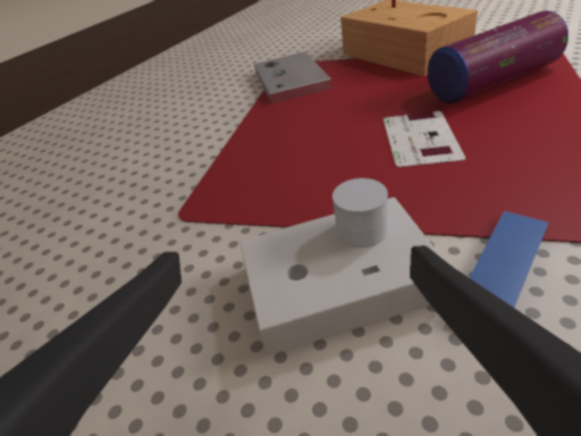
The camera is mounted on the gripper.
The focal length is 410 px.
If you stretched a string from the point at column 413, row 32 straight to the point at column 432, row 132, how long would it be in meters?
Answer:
0.148 m
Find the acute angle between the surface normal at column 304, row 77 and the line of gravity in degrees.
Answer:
0°
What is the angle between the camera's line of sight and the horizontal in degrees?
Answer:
39°
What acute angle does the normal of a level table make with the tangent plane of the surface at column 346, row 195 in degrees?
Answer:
90°
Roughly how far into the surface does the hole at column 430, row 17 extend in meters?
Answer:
0.004 m
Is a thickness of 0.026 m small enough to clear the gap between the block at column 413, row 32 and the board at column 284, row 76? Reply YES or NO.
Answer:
YES
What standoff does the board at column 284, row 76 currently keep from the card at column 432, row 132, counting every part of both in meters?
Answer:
0.101 m
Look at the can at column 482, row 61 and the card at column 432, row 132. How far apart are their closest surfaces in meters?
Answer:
0.015 m
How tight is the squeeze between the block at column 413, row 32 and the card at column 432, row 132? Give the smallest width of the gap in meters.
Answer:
0.089 m
